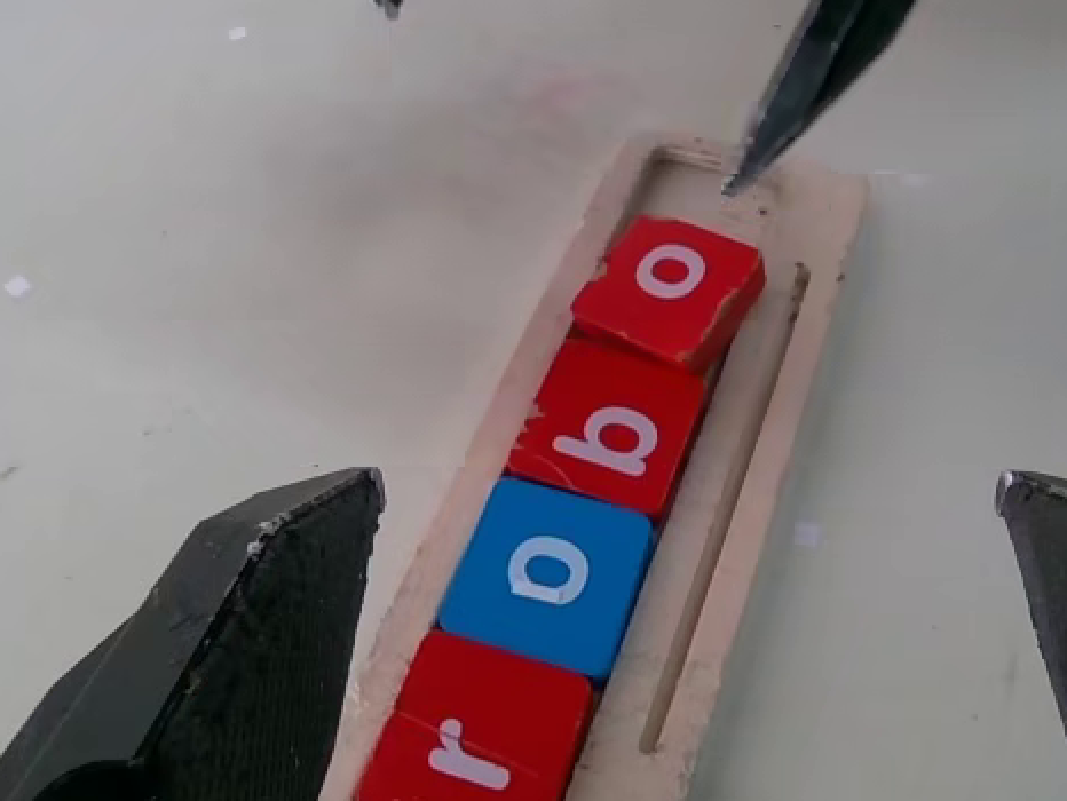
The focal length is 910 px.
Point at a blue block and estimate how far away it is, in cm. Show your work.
Position in the image: (548, 580)
Edge pixels: (468, 547), (633, 603)
Size in pixels = √((633 − 468)² + (603 − 547)²) = 174 px
True size ≈ 3.1 cm
Depth = focal length × true size ÷ size in pixels = 910 × 3.1 ÷ 174 = 16.2 cm
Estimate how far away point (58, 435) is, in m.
0.187
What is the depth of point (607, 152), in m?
0.220
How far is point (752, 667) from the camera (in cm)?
15.9
